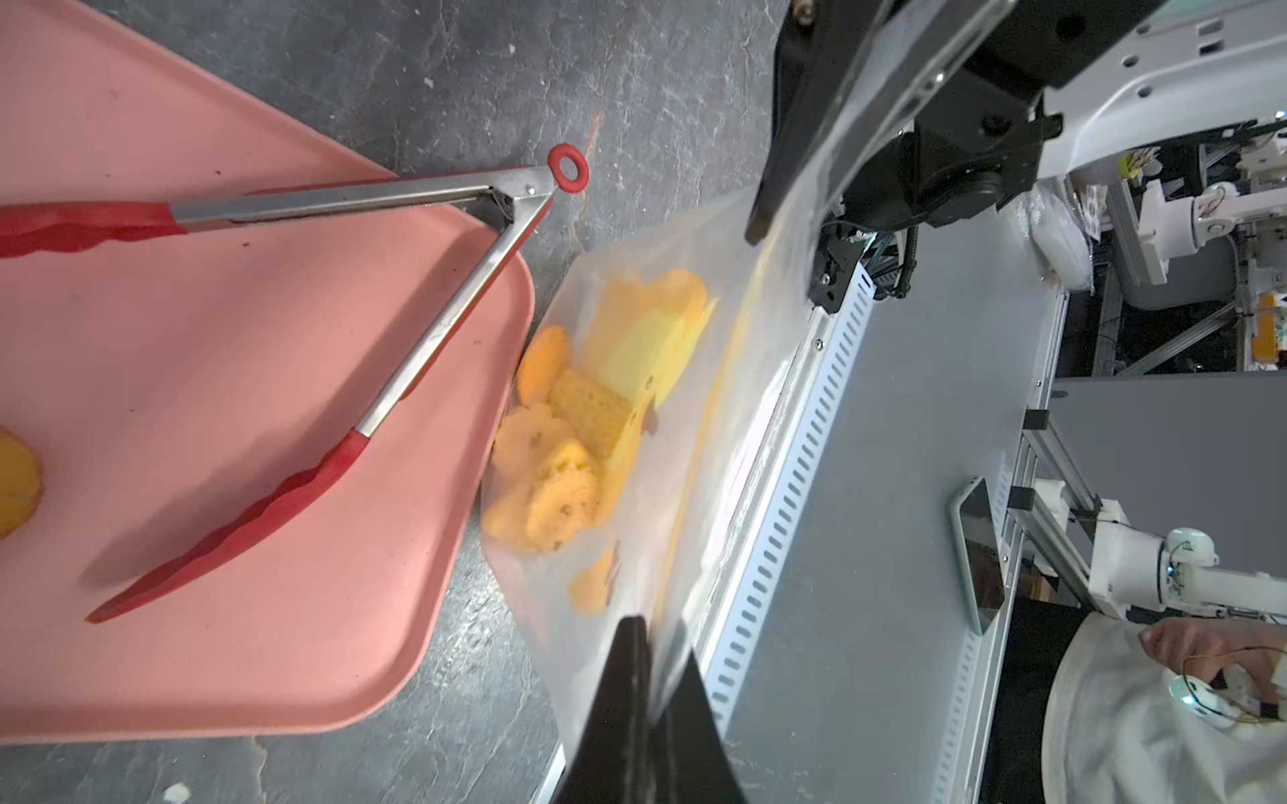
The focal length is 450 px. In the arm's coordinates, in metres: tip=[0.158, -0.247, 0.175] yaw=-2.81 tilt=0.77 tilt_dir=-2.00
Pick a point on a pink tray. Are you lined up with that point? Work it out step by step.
Pink tray: at (198, 358)
Going straight down, the gripper lands at: (477, 514)
Error right in the image ≈ -0.104 m
Error up in the image ≈ 0.066 m
Image right, in the arm's axes = (cos(yaw), sin(yaw)) = (cos(-2.81), sin(-2.81)) = (-0.946, -0.326)
Image up, in the arm's axes = (-sin(yaw), cos(yaw)) = (0.326, -0.946)
Move = error right · image right + error up · image up = -0.104 · (-0.946, -0.326) + 0.066 · (0.326, -0.946) = (0.120, -0.029) m
New position = tip + move = (0.158, -0.247) + (0.120, -0.029) = (0.278, -0.276) m
Distance to move = √(0.120² + (-0.029)²) = 0.123 m
Lined up (within 0.02 m)? 0.123 ≥ 0.02, so no
